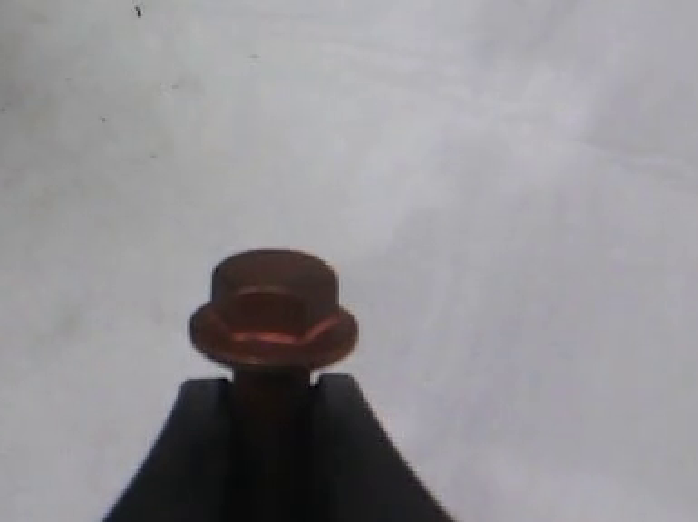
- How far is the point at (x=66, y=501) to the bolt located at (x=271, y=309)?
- roughly 14.6 centimeters
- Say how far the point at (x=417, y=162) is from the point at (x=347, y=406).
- It comes to 13.0 centimeters.
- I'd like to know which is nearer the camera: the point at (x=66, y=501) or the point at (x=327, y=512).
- The point at (x=327, y=512) is in front.
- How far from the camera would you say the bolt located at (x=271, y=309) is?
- Approximately 9.3 centimeters.
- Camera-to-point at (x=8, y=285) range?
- The point at (x=8, y=285) sits about 21.4 centimeters away.
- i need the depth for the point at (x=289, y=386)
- Its depth is about 9.7 centimeters.
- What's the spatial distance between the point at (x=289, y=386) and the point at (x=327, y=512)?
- About 1.3 centimeters.
